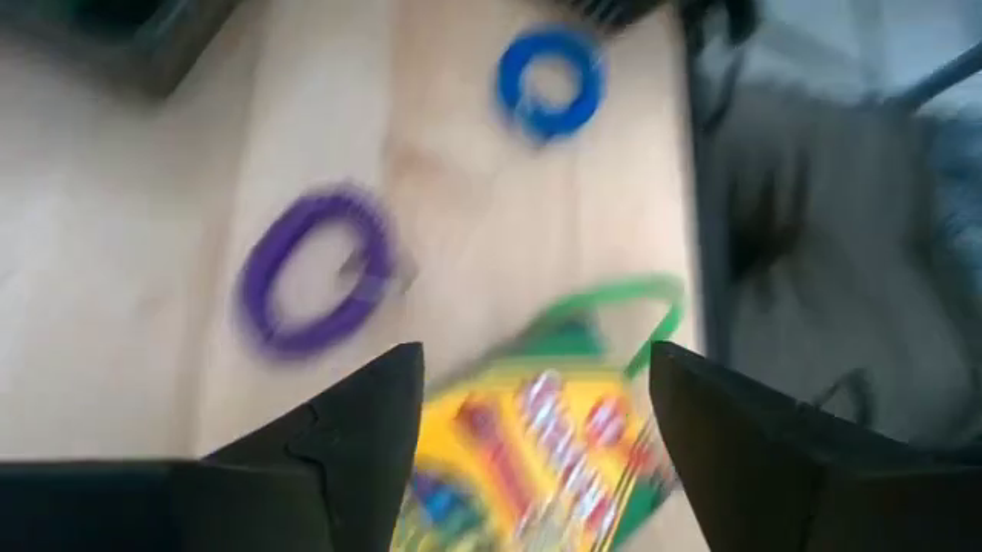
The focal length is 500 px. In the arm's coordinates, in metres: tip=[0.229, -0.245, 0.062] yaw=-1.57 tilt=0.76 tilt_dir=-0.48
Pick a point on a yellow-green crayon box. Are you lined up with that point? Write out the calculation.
Yellow-green crayon box: at (528, 445)
Spot straight below the gripper: (464, 387)
Error right in the picture ≈ 0.021 m
Error up in the picture ≈ -0.017 m
Picture right, in the arm's axes = (cos(yaw), sin(yaw)) = (cos(-1.57), sin(-1.57)) = (0.001, -1.000)
Picture up, in the arm's axes = (-sin(yaw), cos(yaw)) = (1.000, 0.001)
Move = error right · picture right + error up · picture up = 0.021 · (0.001, -1.000) + (-0.017) · (1.000, 0.001) = (-0.017, -0.021) m
Target = tip + move = (0.229, -0.245) + (-0.017, -0.021) = (0.212, -0.266) m
Distance to move = √((-0.017)² + (-0.021)²) = 0.027 m
Lined up (within 0.02 m)? 0.027 ≥ 0.02, so no
